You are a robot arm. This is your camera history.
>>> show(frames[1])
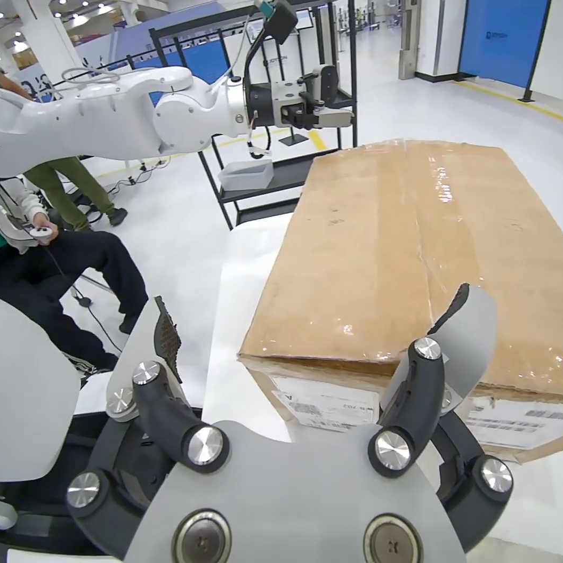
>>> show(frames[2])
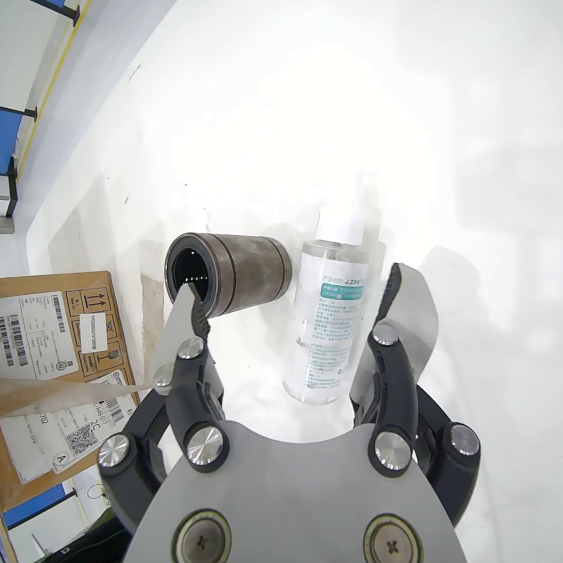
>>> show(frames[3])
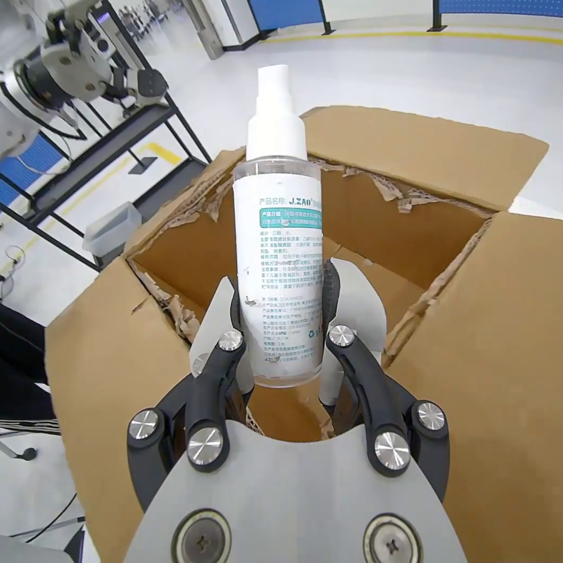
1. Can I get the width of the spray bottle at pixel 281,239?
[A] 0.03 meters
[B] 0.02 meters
A
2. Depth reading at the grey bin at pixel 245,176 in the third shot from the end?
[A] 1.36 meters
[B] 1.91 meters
A
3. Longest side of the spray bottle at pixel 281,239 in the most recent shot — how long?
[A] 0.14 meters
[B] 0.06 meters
A
